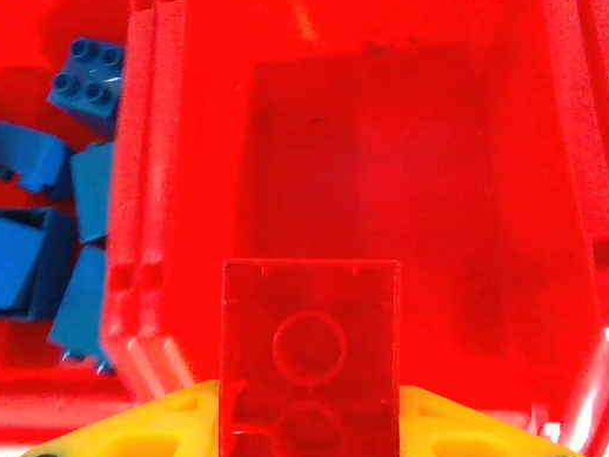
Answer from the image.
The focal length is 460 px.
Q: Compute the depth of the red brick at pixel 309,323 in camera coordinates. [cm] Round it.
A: 8
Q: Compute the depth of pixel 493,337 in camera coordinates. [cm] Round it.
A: 17
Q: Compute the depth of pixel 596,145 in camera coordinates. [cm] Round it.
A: 11
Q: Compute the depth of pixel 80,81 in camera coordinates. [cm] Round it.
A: 19
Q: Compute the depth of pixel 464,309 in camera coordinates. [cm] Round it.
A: 18
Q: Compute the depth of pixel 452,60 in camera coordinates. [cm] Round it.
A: 20
